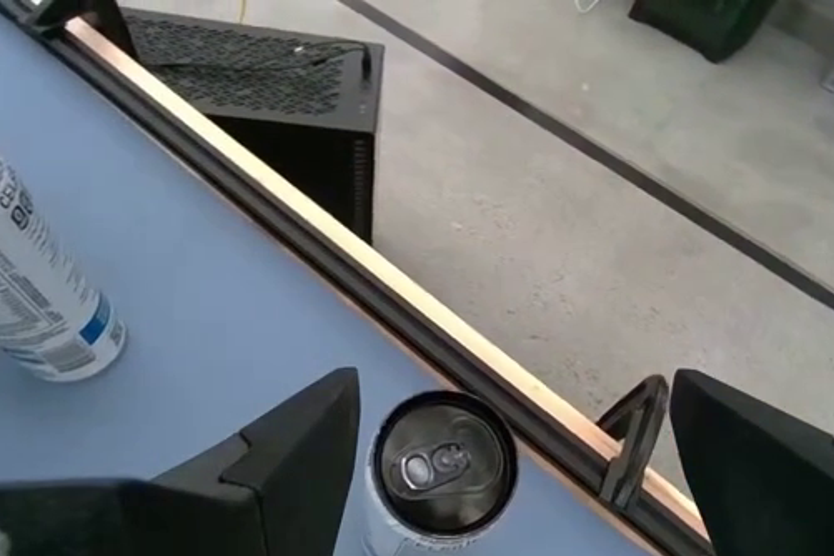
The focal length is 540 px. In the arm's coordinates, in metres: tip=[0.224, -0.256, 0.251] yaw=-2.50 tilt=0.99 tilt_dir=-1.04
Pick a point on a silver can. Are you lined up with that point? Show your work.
Silver can: at (441, 463)
Where the gripper would land if lowered vertically: (455, 513)
Offset right in the picture: about -0.006 m
Offset up in the picture: about 0.017 m
Picture right, in the arm's axes = (cos(yaw), sin(yaw)) = (cos(-2.50), sin(-2.50)) = (-0.801, -0.598)
Picture up, in the arm's axes = (-sin(yaw), cos(yaw)) = (0.598, -0.801)
Move = offset right * picture right + offset up * picture up = -0.006 * (-0.801, -0.598) + 0.017 * (0.598, -0.801) = (0.015, -0.010) m
Goal = tip + move = (0.224, -0.256) + (0.015, -0.010) = (0.239, -0.266) m
Length of the move = sqrt(0.015^2 + (-0.010)^2) = 0.018 m
Lined up (within 0.02 m)? 0.018 < 0.02, so yes
